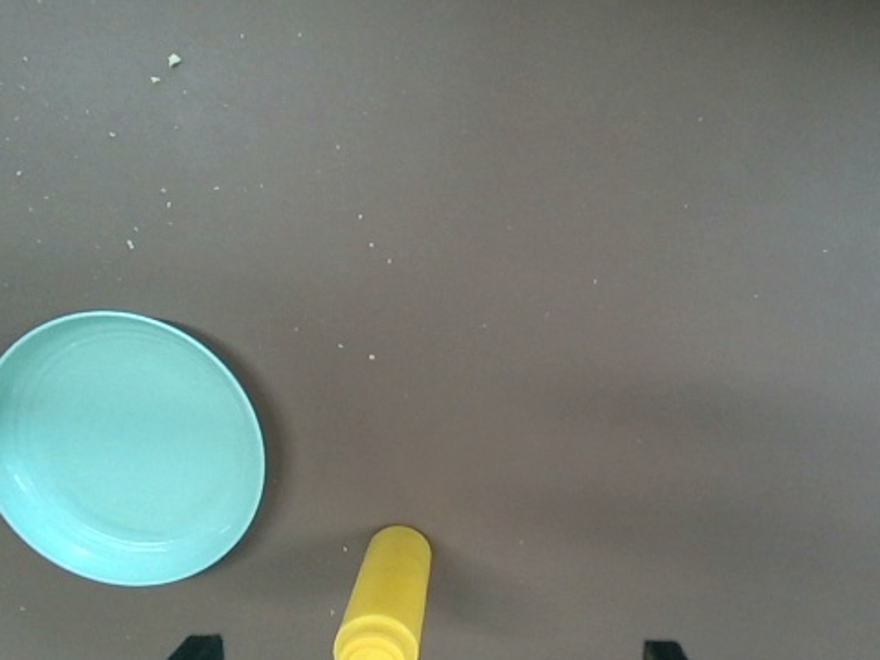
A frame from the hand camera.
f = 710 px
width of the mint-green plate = 20 cm.
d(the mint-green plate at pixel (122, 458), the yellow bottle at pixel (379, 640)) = 25 cm.
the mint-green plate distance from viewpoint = 51 cm.
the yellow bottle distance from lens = 39 cm.
